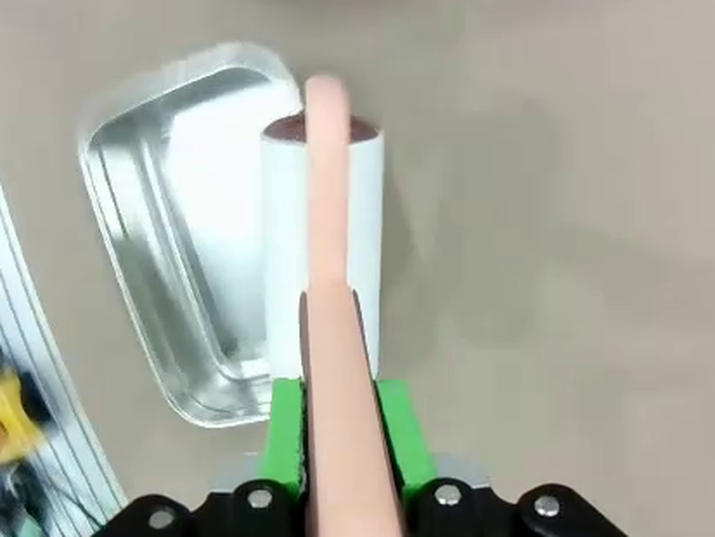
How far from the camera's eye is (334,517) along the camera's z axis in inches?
4.14

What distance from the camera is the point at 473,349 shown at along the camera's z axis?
362 mm

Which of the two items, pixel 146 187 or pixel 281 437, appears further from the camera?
pixel 146 187

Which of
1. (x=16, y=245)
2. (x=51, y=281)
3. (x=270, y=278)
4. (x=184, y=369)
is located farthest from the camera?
(x=16, y=245)

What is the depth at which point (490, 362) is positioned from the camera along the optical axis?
0.361 m

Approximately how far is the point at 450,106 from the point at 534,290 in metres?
0.112

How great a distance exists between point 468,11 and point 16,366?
1.926 ft

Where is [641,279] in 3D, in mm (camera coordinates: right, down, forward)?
(161, 6, 333)

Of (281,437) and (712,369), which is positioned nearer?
(281,437)

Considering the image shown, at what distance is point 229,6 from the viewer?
0.340 meters

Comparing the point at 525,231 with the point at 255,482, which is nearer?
the point at 255,482

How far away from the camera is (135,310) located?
336 millimetres

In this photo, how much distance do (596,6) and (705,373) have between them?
222 millimetres

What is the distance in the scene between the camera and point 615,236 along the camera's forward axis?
1.083 ft

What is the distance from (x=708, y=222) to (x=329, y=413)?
11.10 inches

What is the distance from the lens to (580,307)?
344 millimetres

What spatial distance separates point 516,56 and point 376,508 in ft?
0.899

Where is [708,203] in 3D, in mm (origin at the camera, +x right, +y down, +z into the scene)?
(197, -36, 314)

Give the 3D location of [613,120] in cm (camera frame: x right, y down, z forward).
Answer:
(13.8, -8.0, 31.5)

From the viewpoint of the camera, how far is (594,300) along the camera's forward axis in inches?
13.42

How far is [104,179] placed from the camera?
33.2 centimetres

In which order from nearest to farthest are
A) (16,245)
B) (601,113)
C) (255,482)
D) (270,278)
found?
(255,482) → (270,278) → (601,113) → (16,245)

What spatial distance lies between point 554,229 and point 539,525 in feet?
0.842
